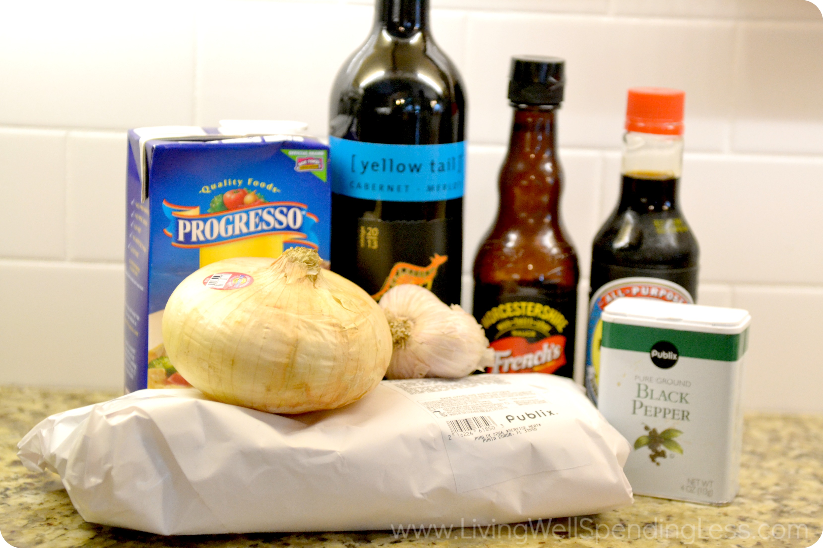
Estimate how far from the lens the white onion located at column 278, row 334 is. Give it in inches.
22.8 inches.
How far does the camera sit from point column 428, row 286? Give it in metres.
0.697 metres.
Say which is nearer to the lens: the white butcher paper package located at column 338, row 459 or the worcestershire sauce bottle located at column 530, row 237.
The white butcher paper package.
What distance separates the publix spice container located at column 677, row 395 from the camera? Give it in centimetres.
62.3 centimetres.
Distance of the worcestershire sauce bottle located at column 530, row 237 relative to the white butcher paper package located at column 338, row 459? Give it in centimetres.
20.2 centimetres.
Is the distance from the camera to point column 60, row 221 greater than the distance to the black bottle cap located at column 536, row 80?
Yes.
